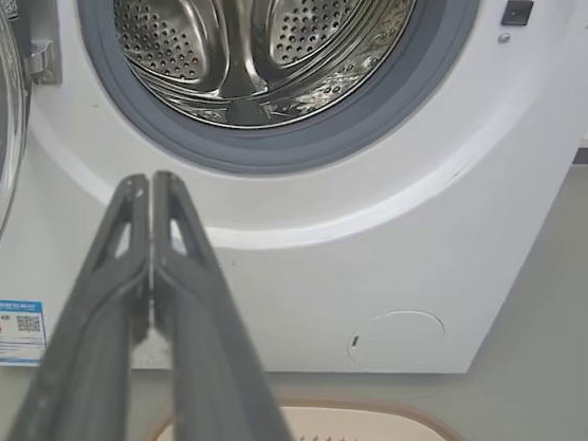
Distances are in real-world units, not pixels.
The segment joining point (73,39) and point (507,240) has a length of 49.1cm.
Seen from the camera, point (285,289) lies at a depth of 61.1cm.
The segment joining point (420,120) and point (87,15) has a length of 32.7cm.
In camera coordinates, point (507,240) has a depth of 62.4cm.
